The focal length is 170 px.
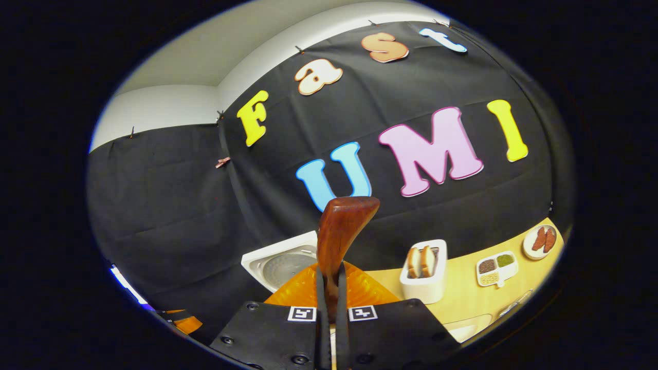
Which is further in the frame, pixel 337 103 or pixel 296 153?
pixel 296 153

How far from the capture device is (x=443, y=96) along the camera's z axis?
423mm

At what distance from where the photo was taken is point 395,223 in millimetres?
649

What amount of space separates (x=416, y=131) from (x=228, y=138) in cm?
113.2

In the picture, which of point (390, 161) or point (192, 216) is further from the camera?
point (192, 216)

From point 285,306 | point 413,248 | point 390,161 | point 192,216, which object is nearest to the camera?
point 285,306

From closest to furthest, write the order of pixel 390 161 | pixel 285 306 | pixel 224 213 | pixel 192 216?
pixel 285 306, pixel 390 161, pixel 192 216, pixel 224 213

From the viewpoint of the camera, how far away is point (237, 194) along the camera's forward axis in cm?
98.7

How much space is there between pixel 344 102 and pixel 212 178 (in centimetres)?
99.6

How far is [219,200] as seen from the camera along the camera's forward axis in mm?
934

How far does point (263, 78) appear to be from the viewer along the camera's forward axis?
74.2 centimetres

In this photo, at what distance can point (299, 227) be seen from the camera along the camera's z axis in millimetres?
864

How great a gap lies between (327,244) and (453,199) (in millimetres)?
639

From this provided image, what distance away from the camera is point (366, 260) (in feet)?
2.487

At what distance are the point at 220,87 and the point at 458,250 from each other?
201.5 centimetres

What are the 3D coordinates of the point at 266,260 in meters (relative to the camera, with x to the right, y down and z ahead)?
(-0.169, 0.220, 0.378)

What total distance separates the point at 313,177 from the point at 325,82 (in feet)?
1.698

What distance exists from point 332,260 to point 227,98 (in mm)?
1356

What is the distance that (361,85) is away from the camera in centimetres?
55.9

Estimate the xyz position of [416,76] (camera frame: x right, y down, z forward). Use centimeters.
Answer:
(35.2, -51.5, 44.1)

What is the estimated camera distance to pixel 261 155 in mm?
870

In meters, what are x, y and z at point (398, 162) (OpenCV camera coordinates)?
(0.265, -0.112, 0.588)

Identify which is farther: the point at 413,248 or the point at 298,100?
the point at 298,100
